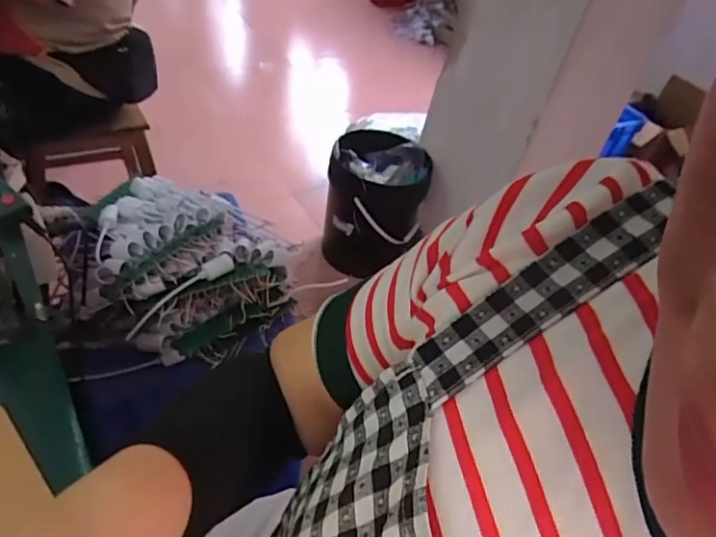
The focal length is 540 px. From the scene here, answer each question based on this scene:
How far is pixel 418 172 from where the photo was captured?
1.700 m

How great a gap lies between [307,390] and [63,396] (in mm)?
301

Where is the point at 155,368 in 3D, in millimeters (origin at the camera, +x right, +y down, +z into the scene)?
(-315, 155, 848)

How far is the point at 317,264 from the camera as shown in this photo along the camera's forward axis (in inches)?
72.38

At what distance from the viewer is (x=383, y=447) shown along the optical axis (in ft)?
0.761

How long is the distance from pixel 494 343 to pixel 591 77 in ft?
4.438

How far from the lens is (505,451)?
8.07 inches

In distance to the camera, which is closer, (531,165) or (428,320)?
(428,320)

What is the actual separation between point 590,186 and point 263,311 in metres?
0.707

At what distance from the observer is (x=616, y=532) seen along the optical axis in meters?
0.175

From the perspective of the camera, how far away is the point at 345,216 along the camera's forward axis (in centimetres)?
170.8

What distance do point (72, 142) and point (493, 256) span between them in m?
1.398

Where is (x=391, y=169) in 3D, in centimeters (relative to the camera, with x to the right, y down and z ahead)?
(11.0, -32.6, 180.0)

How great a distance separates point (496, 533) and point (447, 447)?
3.5cm

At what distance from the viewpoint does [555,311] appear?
0.224m

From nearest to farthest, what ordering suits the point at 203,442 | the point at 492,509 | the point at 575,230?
1. the point at 492,509
2. the point at 575,230
3. the point at 203,442

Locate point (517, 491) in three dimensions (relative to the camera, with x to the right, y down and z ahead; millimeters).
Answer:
(58, 81, 198)

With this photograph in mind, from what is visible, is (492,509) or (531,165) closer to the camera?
(492,509)

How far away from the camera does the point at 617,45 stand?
1.323 meters

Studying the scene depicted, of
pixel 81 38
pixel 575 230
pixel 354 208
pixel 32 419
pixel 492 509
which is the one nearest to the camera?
pixel 492 509

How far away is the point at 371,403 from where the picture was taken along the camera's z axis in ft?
0.829

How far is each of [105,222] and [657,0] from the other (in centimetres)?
129.7

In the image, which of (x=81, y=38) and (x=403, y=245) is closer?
(x=81, y=38)
